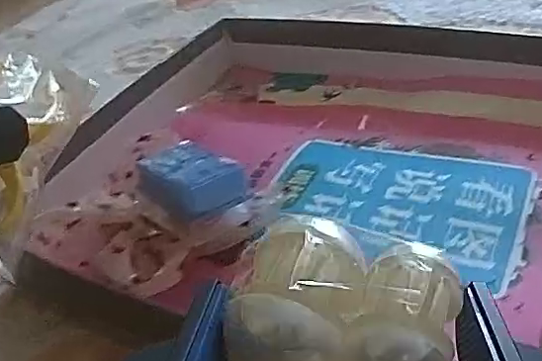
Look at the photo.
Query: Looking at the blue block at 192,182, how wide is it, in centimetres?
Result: 4.0 cm
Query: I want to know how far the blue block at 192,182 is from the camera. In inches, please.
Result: 9.2 in
